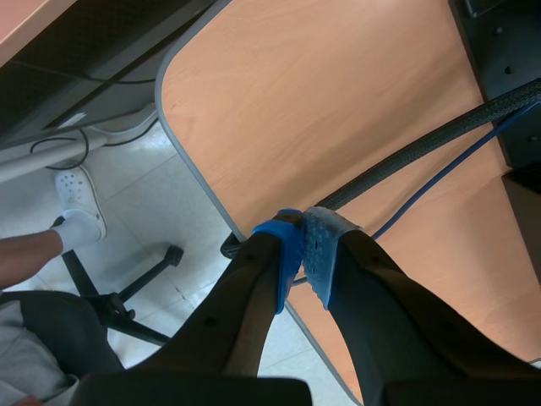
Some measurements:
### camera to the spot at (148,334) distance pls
approx. 44.0in

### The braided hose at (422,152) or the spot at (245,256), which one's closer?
the spot at (245,256)

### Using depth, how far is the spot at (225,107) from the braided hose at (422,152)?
approx. 6.6in

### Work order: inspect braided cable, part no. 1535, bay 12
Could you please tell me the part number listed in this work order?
Part no. 1535

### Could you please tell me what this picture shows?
A gripper with blue-tipped fingers is at a wood-coloured tabletop with a black braided cable and a thin blue cable, while a person sits nearby.

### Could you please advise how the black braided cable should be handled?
Gently, without sharp bends or tugging.

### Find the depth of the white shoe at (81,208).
approx. 44.4in

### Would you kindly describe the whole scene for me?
The view looks down on a wood-coloured tabletop with a grey edge, where a gripper's blue-tipped fingers are by a black braided cable and a thin blue one. Below the table is a pale tiled floor, with a person's leg in a white sock and shoe beside a black chair base. Dark equipment is partly visible at the right edge.

